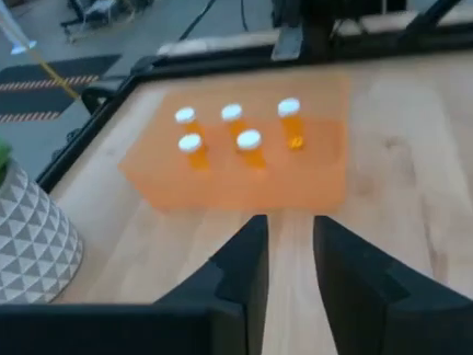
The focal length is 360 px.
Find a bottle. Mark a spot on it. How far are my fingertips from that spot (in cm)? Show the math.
Where the fingertips would meet: pixel (292, 232), depth ~ 11.0 cm
Bottle: pixel (290, 106), depth ~ 42.6 cm
Ahead = object depth - fingertip depth = 42.6 - 11.0 = 31.6 cm
Right of the fingertips ~ 2.7 cm
Down from the fingertips ~ -9.6 cm
Distance = sqrt(ahead**2 + right**2 + down**2) = sqrt(31.6**2 + 2.7**2 + (-9.6)**2) = 33.1 cm
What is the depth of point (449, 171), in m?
0.381
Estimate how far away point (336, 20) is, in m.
0.610
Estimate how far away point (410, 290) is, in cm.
6.2
